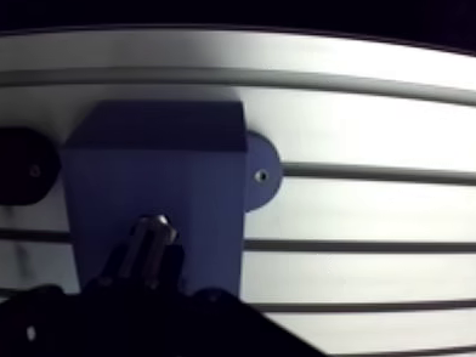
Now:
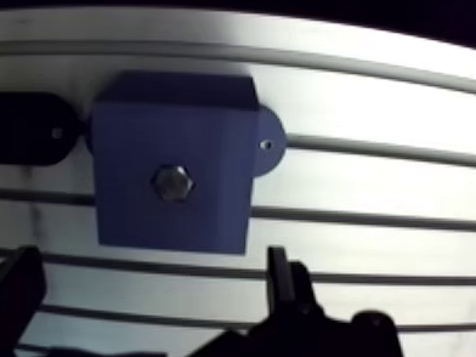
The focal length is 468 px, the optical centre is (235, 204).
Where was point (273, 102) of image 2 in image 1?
[266, 128]
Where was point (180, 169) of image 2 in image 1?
[162, 218]
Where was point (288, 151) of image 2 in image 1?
[285, 180]
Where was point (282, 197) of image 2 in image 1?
[279, 228]
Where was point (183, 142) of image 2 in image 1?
[164, 188]
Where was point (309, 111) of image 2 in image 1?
[306, 136]
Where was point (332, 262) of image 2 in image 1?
[334, 292]
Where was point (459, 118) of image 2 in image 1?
[471, 135]
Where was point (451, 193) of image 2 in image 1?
[463, 215]
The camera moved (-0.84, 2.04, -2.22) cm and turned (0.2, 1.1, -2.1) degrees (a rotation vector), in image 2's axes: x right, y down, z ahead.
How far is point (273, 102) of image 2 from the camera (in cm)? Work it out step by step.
Same point in image 1: (266, 128)
Lens distortion: small
Without the rotation = (266, 128) rotated by (-0.2, -1.1, 2.1) degrees = (260, 131)
Parallax in y = 131 - 102 = 29 px
Pixels from centre = 131 - 204 = -73 px
Depth = (focal length * move down - pixels from centre * move ahead) / parallax = (468 * 2.04 - (-73) * (-2.22)) / 29 = (954.72 - 162.06) / 29 = 792.66 / 29 = 27.3 cm
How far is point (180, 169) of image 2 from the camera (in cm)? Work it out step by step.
Same point in image 1: (162, 218)
Lens distortion: small
Without the rotation = (162, 218) rotated by (-0.2, -1.1, 2.1) degrees = (152, 217)
Parallax in y = 217 - 169 = 48 px
Pixels from centre = 217 - 204 = 13 px
Depth = (focal length * move down - pixels from centre * move ahead) / parallax = (468 * 2.04 - 13 * (-2.22)) / 48 = (954.72 - (-28.86)) / 48 = 983.58 / 48 = 20.5 cm
